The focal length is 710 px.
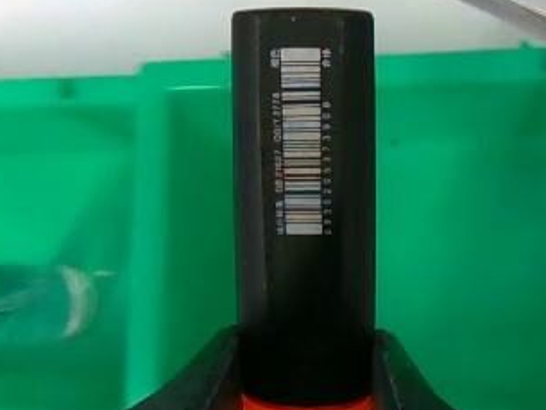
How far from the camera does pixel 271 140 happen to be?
124 millimetres

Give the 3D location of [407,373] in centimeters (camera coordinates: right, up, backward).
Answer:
(2.2, -2.8, -11.4)

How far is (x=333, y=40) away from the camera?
0.121 metres

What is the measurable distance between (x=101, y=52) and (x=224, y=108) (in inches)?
4.81

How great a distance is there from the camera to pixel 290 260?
0.419 feet

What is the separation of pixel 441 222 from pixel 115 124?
12.8 centimetres

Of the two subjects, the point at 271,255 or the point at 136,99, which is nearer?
the point at 271,255

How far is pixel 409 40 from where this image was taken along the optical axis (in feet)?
0.936

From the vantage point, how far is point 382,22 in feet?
0.950

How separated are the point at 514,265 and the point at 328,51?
6.77 inches

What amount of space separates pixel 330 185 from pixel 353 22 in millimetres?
28

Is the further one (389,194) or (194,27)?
(194,27)

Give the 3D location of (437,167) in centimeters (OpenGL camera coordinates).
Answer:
(6.5, 1.5, -27.5)

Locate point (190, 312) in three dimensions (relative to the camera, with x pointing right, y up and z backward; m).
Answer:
(-0.026, -0.034, -0.225)

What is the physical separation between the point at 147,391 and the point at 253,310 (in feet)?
0.293

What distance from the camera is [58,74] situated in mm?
327

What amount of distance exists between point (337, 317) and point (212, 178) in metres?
0.118

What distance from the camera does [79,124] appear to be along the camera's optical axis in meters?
0.262

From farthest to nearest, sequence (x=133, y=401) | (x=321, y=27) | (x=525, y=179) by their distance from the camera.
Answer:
(x=525, y=179) → (x=133, y=401) → (x=321, y=27)

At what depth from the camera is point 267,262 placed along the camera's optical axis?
5.08 inches

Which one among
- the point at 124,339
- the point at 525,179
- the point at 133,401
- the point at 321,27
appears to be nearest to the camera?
the point at 321,27

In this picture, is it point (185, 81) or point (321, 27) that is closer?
point (321, 27)

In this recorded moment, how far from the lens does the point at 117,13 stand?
0.323m
